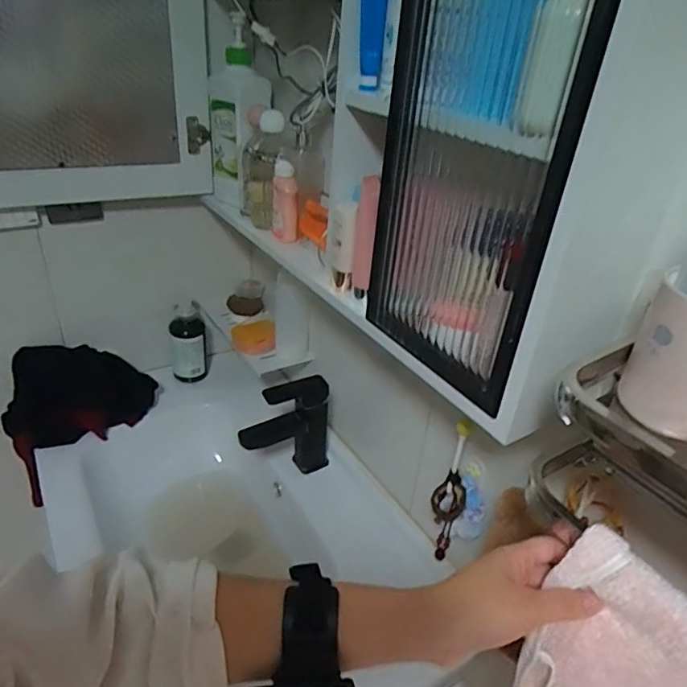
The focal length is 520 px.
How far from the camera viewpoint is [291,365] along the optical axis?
96.6 centimetres

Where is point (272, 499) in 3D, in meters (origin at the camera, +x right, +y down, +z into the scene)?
(-0.123, 0.270, 0.908)

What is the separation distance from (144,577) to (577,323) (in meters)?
0.373

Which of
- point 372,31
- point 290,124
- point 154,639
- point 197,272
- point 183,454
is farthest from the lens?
point 197,272

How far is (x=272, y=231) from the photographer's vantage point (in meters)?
0.798

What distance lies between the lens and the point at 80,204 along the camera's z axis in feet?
2.717

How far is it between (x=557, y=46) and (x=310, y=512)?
0.757 meters

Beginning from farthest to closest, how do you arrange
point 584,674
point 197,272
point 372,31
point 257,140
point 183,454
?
point 197,272 → point 183,454 → point 257,140 → point 372,31 → point 584,674

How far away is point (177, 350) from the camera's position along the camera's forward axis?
40.80 inches

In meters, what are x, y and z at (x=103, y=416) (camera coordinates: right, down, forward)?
(-0.450, 0.136, 0.981)

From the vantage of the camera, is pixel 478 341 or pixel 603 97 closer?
pixel 603 97

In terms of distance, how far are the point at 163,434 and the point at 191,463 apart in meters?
0.077

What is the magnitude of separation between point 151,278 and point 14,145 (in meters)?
0.696

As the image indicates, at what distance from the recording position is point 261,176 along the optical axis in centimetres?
82.4

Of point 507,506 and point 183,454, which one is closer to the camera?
point 507,506

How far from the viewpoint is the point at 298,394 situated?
82.6cm

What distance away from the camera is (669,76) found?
346 mm

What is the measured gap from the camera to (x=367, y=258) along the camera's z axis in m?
0.596

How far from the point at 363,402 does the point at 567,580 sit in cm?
59.4

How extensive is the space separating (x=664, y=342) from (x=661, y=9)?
0.664ft

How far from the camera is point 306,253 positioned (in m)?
0.727

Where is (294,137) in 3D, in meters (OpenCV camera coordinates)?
(-0.069, -0.294, 0.745)

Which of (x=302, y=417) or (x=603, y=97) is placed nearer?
(x=603, y=97)
